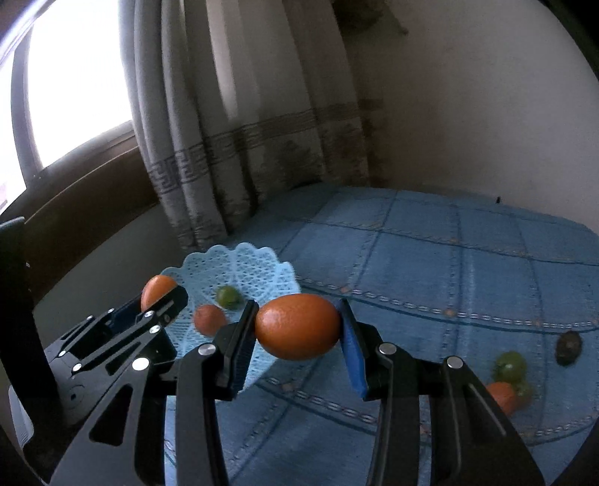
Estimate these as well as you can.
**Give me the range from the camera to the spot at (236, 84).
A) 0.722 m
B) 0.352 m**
B)

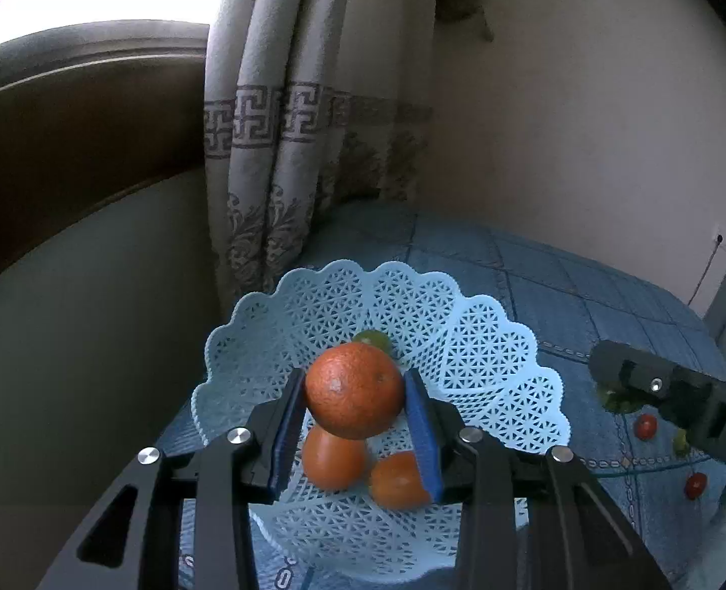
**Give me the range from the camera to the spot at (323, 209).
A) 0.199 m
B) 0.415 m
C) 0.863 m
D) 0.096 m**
B)

